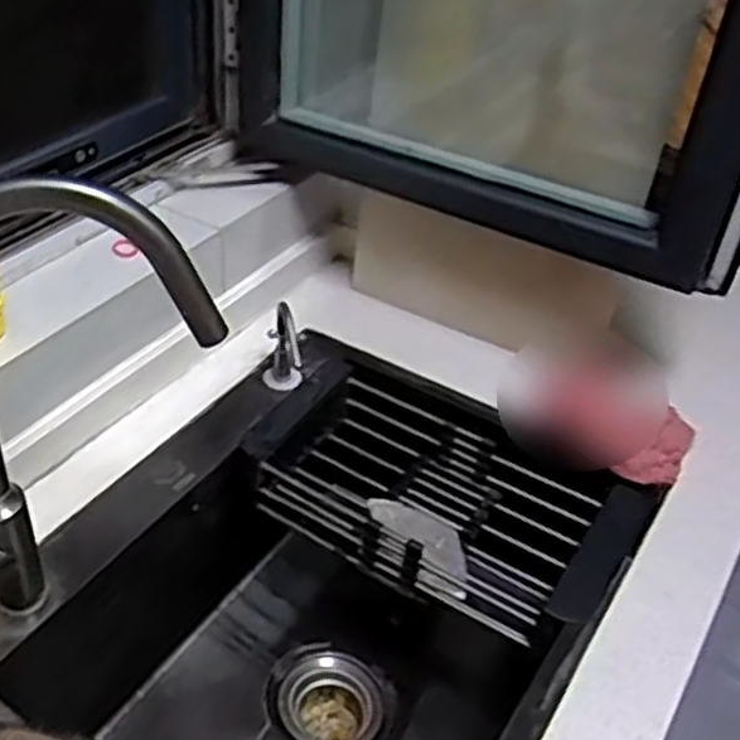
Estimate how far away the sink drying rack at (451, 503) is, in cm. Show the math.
Opposite edges: (256, 424), (612, 579)
Physical size ≈ 41.1 cm
Size in the image = √((612 − 256)² + (579 − 424)²) = 388 px
Focal length ≈ 880 px
Depth = focal length × physical size / size in the image = 880 × 41.1 / 388 = 93.2 cm
